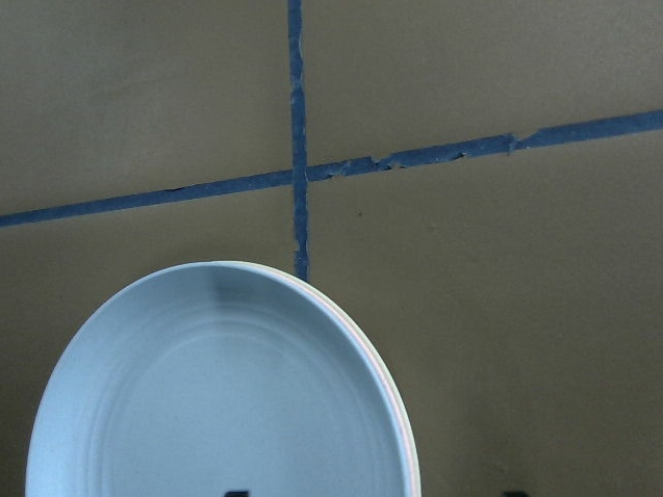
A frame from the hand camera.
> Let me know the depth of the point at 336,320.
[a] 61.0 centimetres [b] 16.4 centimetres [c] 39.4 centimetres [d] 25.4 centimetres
d
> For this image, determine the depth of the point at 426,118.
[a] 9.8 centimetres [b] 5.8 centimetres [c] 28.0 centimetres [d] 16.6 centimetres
c
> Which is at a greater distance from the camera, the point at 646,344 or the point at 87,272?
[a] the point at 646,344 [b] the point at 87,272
b
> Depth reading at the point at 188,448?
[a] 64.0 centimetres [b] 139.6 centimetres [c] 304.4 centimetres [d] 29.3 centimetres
d
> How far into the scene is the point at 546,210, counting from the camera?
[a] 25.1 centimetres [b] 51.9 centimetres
a
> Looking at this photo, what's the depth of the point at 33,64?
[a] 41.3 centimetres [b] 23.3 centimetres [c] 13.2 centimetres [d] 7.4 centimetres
a
